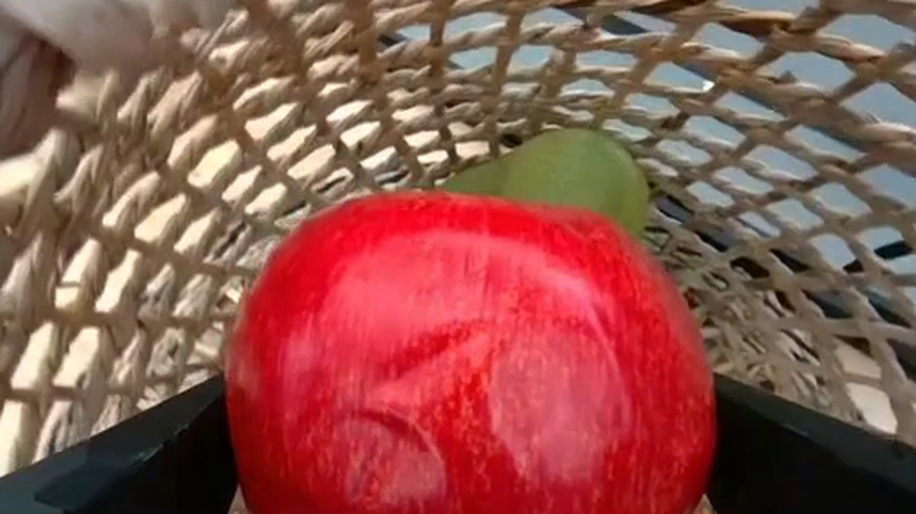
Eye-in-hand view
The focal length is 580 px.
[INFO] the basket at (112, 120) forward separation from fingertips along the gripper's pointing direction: 4 cm
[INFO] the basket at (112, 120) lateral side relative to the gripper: left
